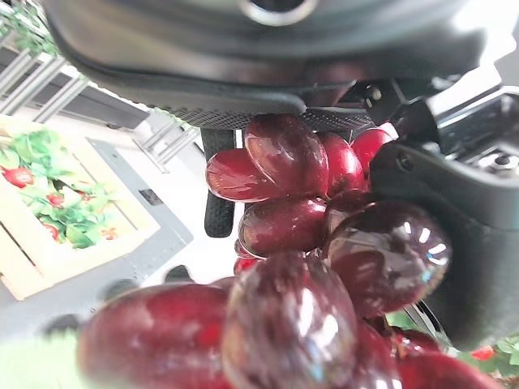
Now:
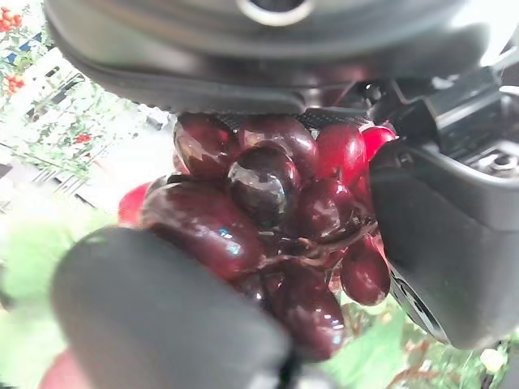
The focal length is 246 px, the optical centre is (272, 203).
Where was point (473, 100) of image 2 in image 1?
moved
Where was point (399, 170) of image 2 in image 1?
on the gripper
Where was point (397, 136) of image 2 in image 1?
on the gripper
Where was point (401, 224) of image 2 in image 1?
on the gripper
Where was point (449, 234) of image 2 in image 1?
on the gripper
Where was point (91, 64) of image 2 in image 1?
on the gripper
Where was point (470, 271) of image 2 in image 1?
on the gripper
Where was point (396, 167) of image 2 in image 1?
on the gripper
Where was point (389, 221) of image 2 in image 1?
on the gripper
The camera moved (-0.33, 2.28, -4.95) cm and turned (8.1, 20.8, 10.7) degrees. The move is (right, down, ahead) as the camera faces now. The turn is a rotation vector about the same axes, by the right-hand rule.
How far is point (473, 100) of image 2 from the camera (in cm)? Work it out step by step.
In image 1: it moved, so can't triangulate
Depth by eye: about 4.8 cm
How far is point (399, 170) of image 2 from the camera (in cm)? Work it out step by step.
In image 1: it moves with the camera, so can't triangulate
Depth by eye: about 5.6 cm
